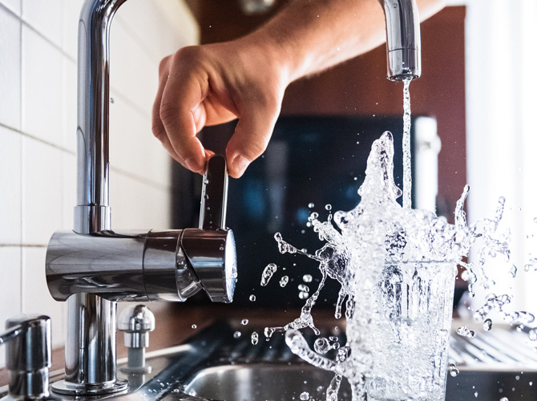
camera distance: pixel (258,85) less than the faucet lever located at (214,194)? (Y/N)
N
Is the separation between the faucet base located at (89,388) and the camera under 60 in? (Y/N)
Y
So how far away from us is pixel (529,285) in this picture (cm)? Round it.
Roughly 101 cm from the viewpoint.
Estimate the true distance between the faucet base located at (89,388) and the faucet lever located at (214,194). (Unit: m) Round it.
Somewhere around 0.16 m.
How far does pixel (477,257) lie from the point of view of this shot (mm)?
I'd say 1002 mm.
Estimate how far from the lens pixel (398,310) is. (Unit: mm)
About 686 mm from the camera.
